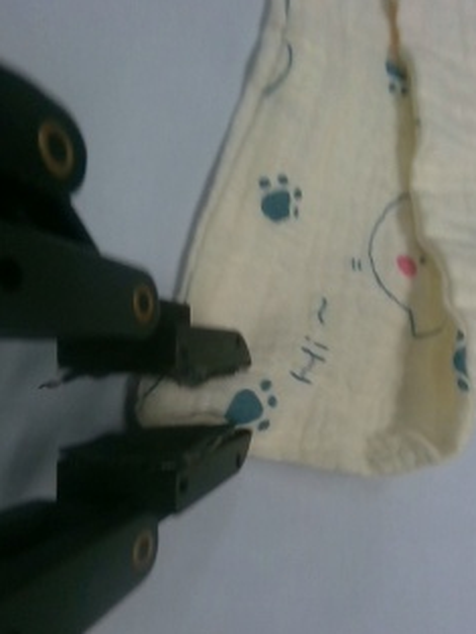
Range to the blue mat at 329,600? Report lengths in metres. 0.125
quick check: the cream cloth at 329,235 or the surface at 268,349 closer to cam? surface at 268,349
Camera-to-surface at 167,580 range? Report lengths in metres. 0.106
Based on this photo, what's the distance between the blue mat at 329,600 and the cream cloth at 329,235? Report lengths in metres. 0.116
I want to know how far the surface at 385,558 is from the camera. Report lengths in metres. 0.135
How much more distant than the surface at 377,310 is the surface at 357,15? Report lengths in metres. 0.031
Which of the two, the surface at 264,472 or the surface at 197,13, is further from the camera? surface at 197,13
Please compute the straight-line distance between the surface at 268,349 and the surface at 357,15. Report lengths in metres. 0.146
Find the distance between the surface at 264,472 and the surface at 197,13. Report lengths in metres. 0.140
